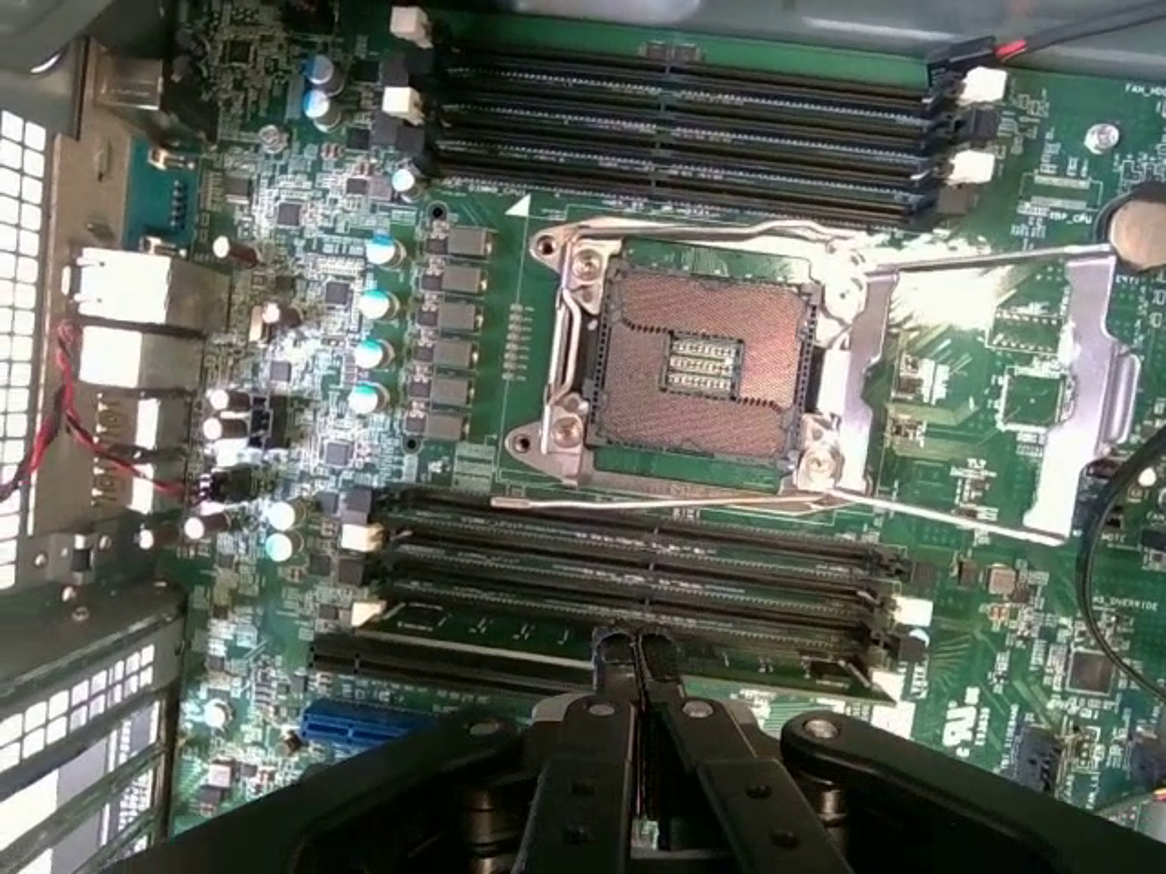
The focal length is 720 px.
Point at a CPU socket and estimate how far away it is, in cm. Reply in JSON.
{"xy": [702, 365], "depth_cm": 20.0}
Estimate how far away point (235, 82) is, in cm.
20.4
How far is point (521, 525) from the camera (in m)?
0.204
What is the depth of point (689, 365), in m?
0.200
